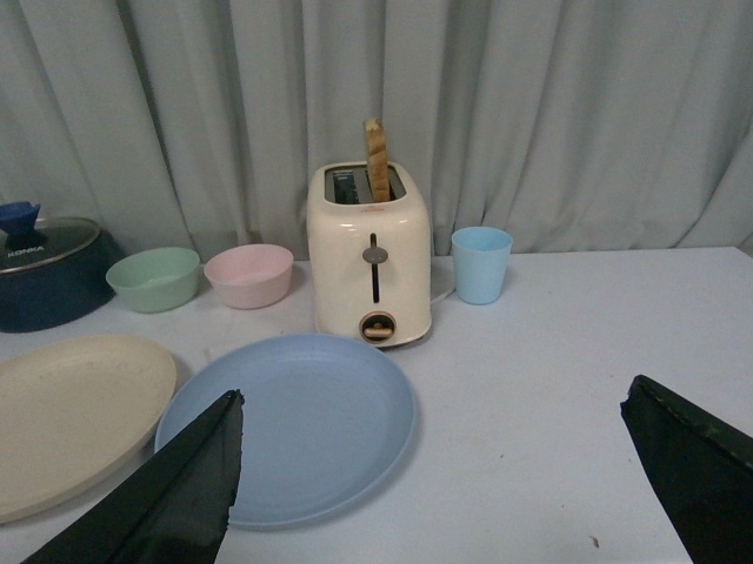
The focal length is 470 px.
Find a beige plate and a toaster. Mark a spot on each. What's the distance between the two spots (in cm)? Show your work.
Beige plate: pixel (85, 400), depth: about 47.2 cm
Toaster: pixel (370, 247), depth: about 46.0 cm
Offset across the image: about 32.8 cm
Depth offset = 47.2 - 46.0 = 1.2 cm
Total distance = sqrt(offset across the image^2 + depth offset^2) = sqrt(32.8^2 + 1.2^2) = 32.8 cm
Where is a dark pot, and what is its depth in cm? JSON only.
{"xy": [53, 264], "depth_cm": 56.9}
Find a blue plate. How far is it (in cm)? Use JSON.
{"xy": [331, 404], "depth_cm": 45.8}
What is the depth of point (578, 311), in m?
0.597
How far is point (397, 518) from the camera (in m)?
0.357
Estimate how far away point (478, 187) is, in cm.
65.0
